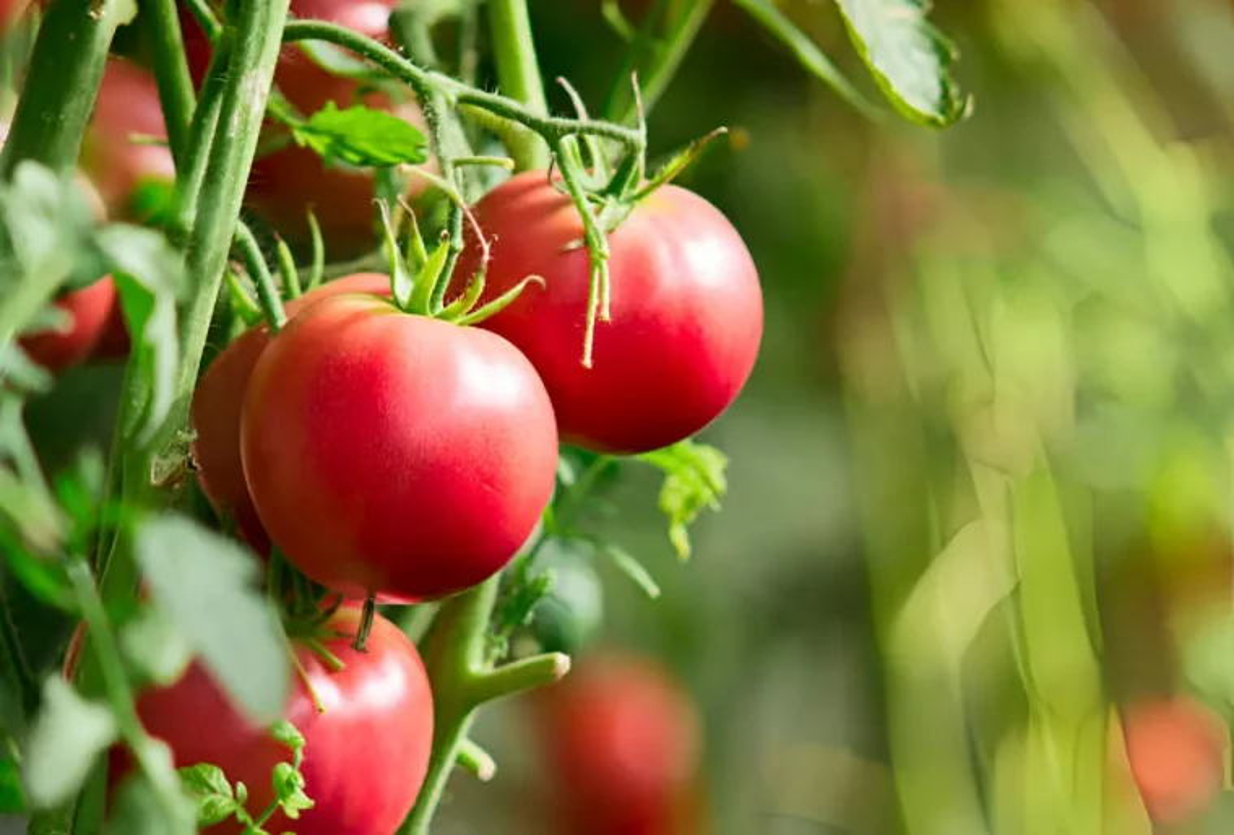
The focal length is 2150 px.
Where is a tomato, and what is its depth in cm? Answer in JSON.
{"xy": [396, 449], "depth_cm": 49.8}
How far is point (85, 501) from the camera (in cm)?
41.3
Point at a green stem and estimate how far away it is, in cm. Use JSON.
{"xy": [458, 88], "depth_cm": 52.7}
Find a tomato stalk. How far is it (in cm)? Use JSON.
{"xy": [466, 687], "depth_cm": 61.7}
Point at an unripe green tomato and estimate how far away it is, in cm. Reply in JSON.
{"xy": [567, 600], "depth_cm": 68.3}
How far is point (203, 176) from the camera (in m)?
0.480
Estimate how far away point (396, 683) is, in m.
0.554
